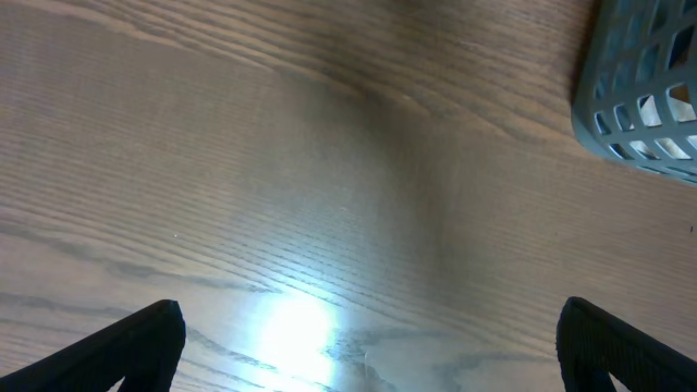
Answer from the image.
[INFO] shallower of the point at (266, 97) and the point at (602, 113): the point at (602, 113)
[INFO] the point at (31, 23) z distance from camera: 297 mm
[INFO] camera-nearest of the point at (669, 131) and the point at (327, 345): the point at (669, 131)
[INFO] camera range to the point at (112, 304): 306 mm
